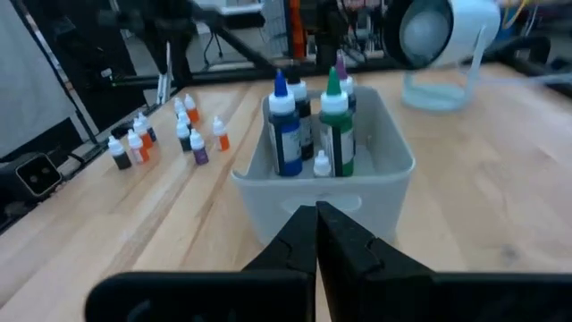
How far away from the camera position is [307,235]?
2.95 inches

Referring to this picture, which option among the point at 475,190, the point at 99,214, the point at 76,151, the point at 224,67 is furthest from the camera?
the point at 76,151

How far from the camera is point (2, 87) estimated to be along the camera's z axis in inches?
68.66

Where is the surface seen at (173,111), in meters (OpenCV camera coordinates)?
(-0.233, -0.104, 0.592)

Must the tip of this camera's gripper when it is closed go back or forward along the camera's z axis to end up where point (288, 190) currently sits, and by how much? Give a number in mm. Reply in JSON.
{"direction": "forward", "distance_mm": 98}

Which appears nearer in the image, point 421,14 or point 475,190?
point 475,190

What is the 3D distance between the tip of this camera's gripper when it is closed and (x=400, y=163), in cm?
15.5

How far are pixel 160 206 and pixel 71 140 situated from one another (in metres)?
2.412

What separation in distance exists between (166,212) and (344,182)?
0.218m

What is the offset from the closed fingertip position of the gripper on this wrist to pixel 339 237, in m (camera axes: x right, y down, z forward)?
(0.003, 0.001, -0.036)

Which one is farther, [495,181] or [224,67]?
[224,67]

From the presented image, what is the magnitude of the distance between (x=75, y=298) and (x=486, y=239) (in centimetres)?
35.0

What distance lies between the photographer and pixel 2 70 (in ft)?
5.734

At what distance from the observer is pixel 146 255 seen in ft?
0.892

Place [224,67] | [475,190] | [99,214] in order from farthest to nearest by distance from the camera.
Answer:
[224,67]
[99,214]
[475,190]

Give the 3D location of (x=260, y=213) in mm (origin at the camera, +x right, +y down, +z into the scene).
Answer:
(-21, 40, 226)

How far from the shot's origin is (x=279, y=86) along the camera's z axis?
0.295 meters

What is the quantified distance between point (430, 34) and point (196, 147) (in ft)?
1.178

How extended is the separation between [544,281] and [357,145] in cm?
33.7

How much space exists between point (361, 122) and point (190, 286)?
337mm

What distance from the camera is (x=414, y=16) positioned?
417 mm

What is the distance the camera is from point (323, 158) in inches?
11.64

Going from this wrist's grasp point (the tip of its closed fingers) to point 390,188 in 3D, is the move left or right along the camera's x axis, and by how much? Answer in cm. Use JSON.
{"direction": "right", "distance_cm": 6.1}

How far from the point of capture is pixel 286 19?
2412 mm

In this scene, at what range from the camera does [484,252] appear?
231mm

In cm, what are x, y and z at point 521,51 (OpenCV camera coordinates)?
(48.5, -22.9, 59.4)
